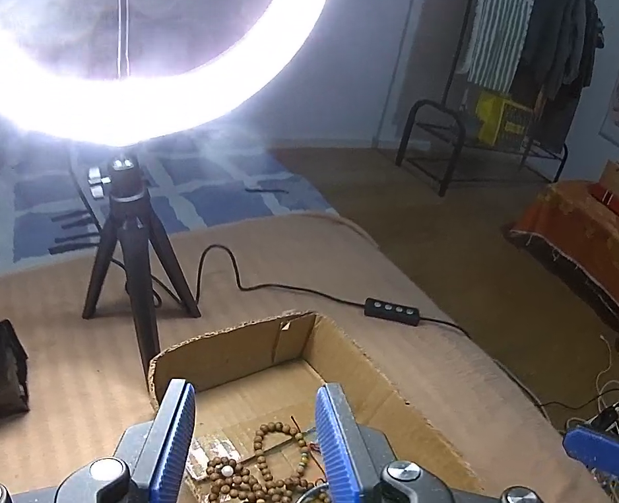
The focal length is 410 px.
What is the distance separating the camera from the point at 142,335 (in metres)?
0.31

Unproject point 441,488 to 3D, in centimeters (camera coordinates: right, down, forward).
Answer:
(2.9, 4.8, 7.1)

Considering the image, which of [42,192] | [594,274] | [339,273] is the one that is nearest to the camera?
[339,273]

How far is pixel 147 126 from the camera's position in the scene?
0.25m

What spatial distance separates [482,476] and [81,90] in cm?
45.5

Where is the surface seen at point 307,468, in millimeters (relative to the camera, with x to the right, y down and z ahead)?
(2, 173, 294)

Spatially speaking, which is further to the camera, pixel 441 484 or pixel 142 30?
pixel 142 30

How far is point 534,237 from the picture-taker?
1523 mm

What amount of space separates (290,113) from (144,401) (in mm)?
1688

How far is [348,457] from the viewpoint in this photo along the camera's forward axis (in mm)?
84

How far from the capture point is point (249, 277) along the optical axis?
490 millimetres

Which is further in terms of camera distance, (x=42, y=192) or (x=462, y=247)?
(x=462, y=247)

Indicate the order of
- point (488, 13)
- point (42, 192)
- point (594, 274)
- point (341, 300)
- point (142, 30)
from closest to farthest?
1. point (142, 30)
2. point (341, 300)
3. point (42, 192)
4. point (594, 274)
5. point (488, 13)

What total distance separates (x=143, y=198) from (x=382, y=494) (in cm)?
27.0

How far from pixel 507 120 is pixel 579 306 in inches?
43.03

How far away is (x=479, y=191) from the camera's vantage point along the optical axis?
201.0cm

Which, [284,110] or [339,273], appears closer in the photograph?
[339,273]

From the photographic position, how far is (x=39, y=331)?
1.120 ft

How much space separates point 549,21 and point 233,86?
2.21 m

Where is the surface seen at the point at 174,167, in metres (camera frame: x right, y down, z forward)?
(-0.258, -0.168, 0.749)

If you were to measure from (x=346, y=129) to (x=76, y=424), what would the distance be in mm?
1968

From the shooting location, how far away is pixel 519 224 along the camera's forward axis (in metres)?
1.57

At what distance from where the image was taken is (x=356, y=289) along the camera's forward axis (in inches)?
20.39
